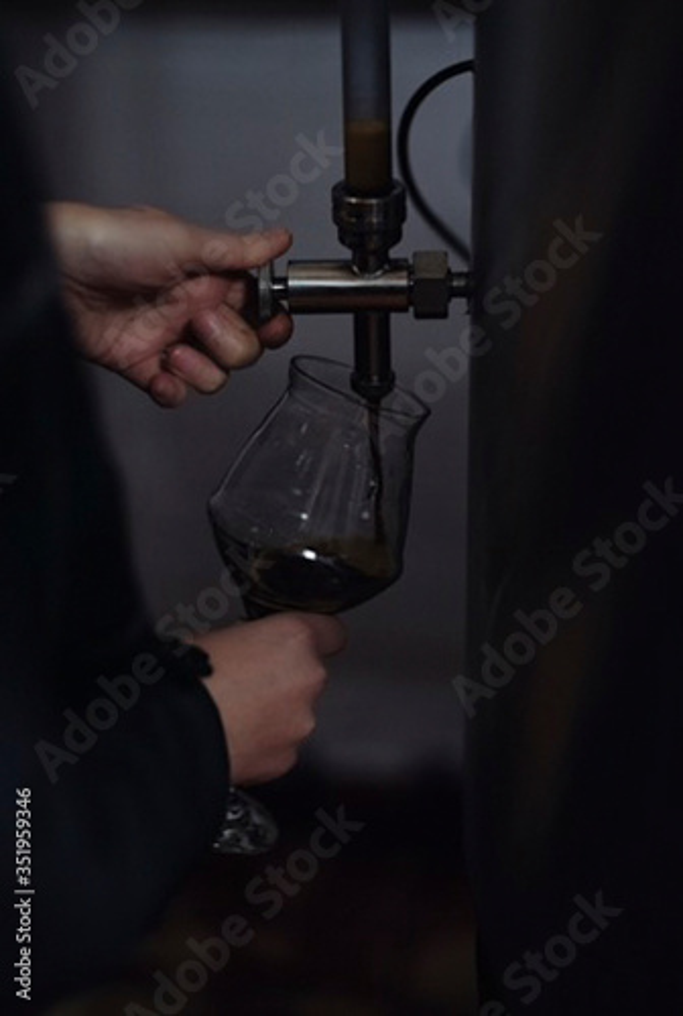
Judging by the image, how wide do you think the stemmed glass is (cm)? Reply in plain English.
Approximately 7.7 centimeters.
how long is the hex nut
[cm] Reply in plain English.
Probably 2.5 centimeters.
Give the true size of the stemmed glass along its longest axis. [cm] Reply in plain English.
19.8 centimeters or so.
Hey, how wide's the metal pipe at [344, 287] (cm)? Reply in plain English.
Somewhere near 1.9 centimeters.
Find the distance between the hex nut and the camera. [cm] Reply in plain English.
It's roughly 90.5 centimeters from the lens.
